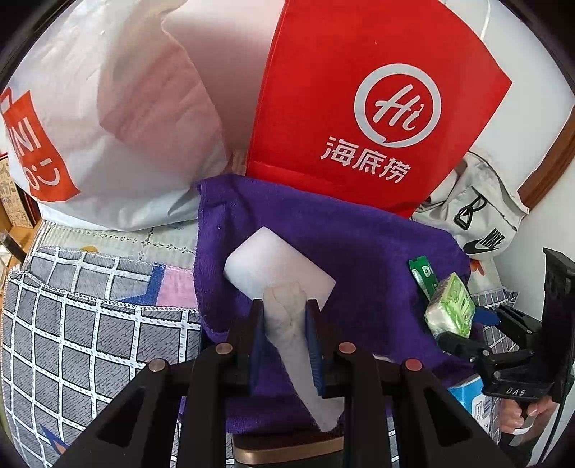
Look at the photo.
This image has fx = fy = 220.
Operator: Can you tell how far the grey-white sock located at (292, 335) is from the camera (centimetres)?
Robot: 10.1 cm
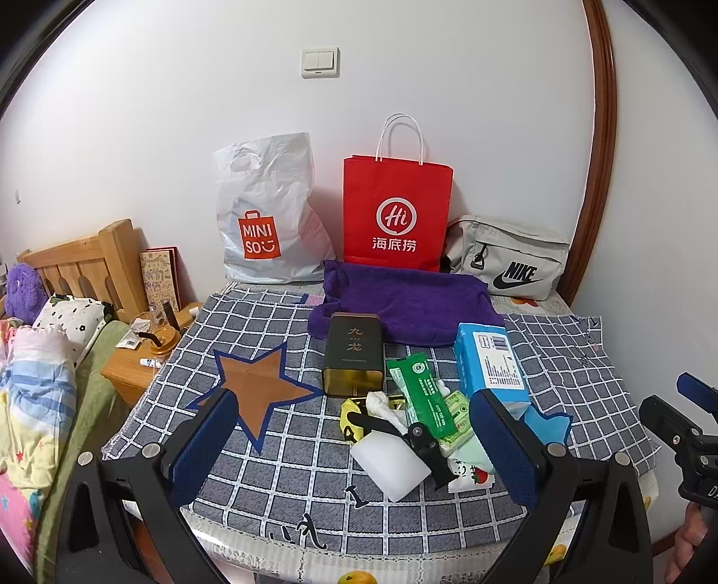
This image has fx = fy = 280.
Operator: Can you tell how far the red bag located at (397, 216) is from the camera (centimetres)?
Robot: 55.4 cm
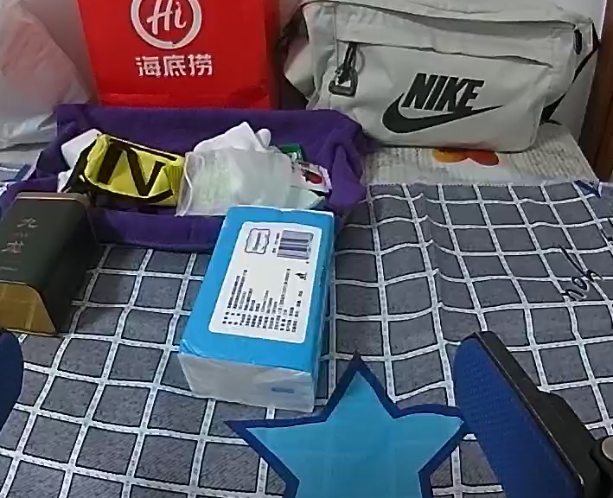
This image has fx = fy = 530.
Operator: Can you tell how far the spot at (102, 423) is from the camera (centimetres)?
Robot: 34.7 cm
